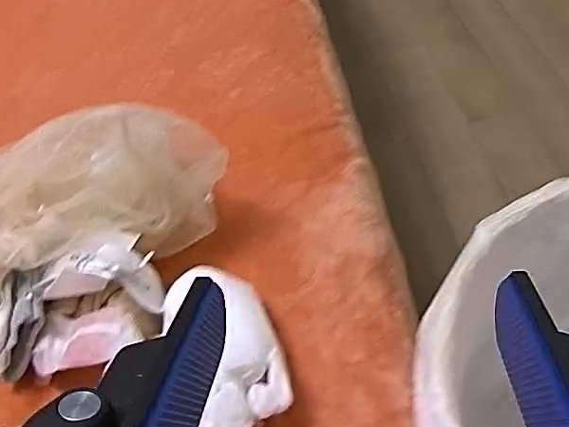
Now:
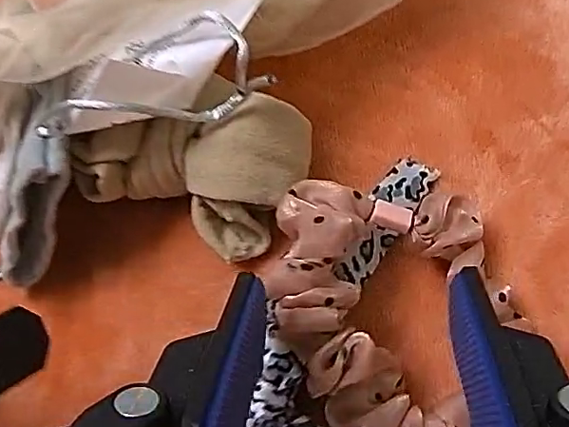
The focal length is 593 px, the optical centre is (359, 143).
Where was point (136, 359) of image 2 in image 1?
hidden
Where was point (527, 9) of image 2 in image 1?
[290, 230]
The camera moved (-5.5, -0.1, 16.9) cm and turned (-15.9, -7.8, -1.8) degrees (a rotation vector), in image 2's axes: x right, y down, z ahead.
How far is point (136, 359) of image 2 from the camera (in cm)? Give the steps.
Match in image 1: hidden, so can't triangulate
Depth: about 16.7 cm
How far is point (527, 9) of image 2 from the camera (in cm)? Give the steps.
Match in image 1: (290, 230)
Lens distortion: too large to triangulate
Depth: about 21.1 cm
